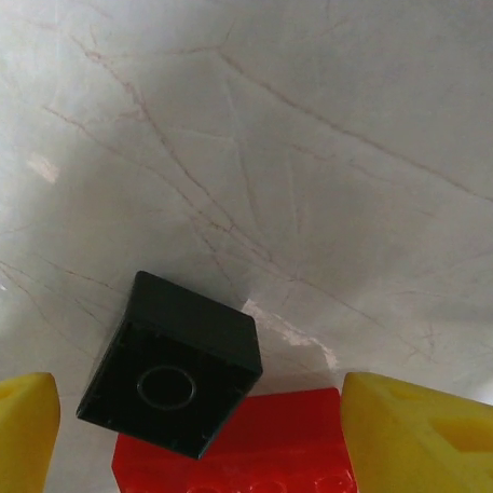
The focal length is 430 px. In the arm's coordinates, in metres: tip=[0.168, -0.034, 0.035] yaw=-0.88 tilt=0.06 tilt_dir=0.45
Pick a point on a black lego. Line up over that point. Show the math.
Black lego: pixel (172, 366)
Spot straight below the gripper: (198, 391)
Offset right in the image ≈ -0.006 m
Offset up in the image ≈ 0.007 m
Image right, in the arm's axes = (cos(yaw), sin(yaw)) = (cos(-0.88), sin(-0.88)) = (0.637, -0.771)
Image up, in the arm's axes = (-sin(yaw), cos(yaw)) = (0.771, 0.637)
Move = offset right × image right + offset up × image up = -0.006 × (0.637, -0.771) + 0.007 × (0.771, 0.637) = (0.002, 0.009) m
Goal = tip + move = (0.168, -0.034) + (0.002, 0.009) = (0.170, -0.025) m
Length of the move = √(0.002² + 0.009²) = 0.009 m
Lined up before the move (within 0.02 m)? 0.009 < 0.02, so yes
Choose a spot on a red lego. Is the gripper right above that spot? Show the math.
Red lego: pixel (236, 450)
Spot straight below the gripper: (198, 391)
Offset right in the image ≈ 0.009 m
Offset up in the image ≈ -0.025 m
Image right, in the arm's axes = (cos(yaw), sin(yaw)) = (cos(-0.88), sin(-0.88)) = (0.637, -0.771)
Image up, in the arm's axes = (-sin(yaw), cos(yaw)) = (0.771, 0.637)
Move = offset right × image right + offset up × image up = 0.009 × (0.637, -0.771) + (-0.025) × (0.771, 0.637) = (-0.014, -0.023) m
Goal = tip + move = (0.168, -0.034) + (-0.014, -0.023) = (0.154, -0.057) m
Length of the move = √((-0.014)² + (-0.023)²) = 0.027 m
Lined up (within 0.02 m)? 0.027 ≥ 0.02, so no
